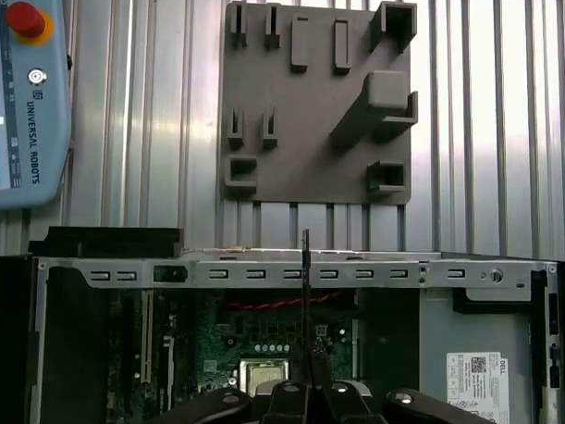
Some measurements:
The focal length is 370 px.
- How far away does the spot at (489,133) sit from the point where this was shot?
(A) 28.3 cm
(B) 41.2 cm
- B
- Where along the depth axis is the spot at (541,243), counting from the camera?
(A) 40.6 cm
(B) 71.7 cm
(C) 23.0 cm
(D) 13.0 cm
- A
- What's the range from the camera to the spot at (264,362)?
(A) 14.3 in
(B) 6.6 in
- A
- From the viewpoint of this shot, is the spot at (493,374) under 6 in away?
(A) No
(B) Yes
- A
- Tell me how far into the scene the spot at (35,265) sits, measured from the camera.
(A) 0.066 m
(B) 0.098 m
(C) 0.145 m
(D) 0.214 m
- D
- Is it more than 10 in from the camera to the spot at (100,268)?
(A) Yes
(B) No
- B
